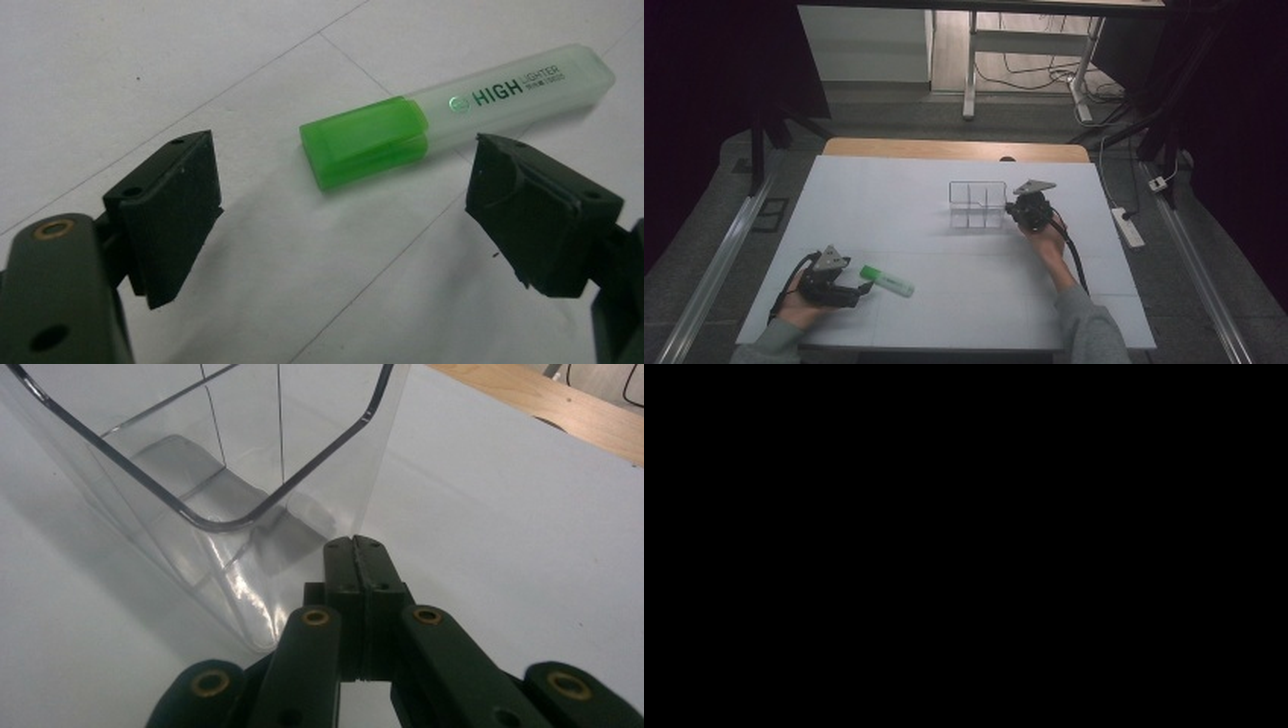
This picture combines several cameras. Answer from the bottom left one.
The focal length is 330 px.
How much deeper does pixel (376, 461) sit in the image than pixel (83, 554)? [cm]
=> 4.2 centimeters.
How far is it from pixel (20, 466) over to pixel (83, 554)? [cm]
=> 6.9 centimeters.
Which one is deeper in the image, pixel (59, 619) or pixel (20, 466)?
=> Pixel (20, 466).
Compute the depth of pixel (464, 577) in camera coordinates. [cm]
=> 15.0 centimeters.
